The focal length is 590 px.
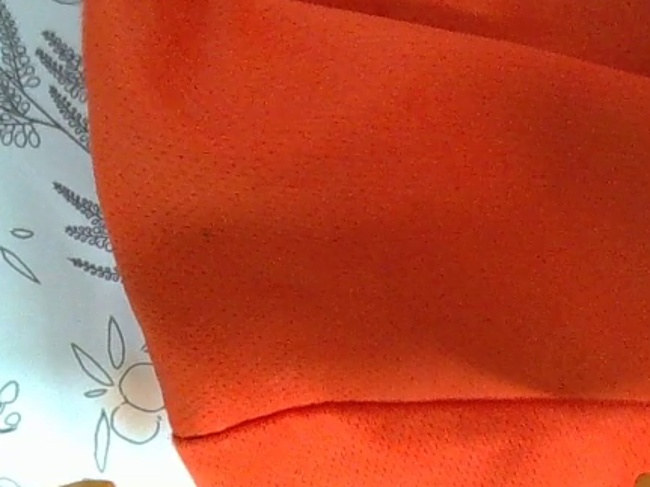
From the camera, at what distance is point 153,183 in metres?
0.096

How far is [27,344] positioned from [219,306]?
44 mm

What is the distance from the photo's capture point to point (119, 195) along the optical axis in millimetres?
98

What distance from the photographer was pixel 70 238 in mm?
115

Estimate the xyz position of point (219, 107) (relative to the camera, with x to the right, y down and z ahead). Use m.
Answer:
(-0.017, -0.021, 0.096)

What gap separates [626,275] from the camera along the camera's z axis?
0.339 ft

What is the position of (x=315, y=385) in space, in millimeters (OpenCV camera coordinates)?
(-2, 25, 103)

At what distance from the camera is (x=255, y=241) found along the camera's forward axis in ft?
0.324

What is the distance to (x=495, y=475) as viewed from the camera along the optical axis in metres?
0.103

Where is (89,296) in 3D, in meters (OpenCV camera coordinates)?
(-0.045, 0.010, 0.116)

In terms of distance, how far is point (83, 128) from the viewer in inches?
4.43

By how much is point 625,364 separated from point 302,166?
0.223ft

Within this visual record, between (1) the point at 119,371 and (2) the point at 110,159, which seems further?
(1) the point at 119,371

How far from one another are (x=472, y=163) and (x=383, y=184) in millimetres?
16

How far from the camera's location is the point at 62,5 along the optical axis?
11.0 centimetres

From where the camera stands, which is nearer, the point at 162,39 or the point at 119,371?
the point at 162,39

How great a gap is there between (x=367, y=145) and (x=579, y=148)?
0.039m

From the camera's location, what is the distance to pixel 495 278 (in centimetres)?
10.2

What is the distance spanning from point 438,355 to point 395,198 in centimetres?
2.8

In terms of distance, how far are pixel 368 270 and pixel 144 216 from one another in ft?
0.124
